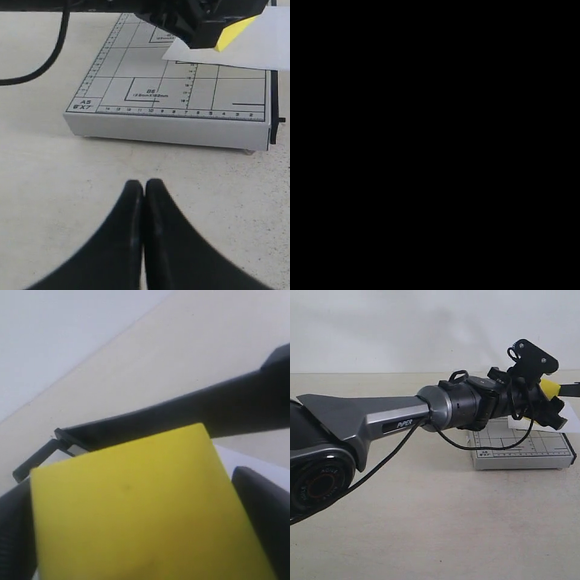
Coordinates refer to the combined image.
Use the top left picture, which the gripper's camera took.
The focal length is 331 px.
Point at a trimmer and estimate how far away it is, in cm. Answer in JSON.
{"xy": [167, 101], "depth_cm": 28.5}
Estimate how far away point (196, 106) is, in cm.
27.3
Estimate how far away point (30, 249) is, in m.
0.256
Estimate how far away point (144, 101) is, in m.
0.291
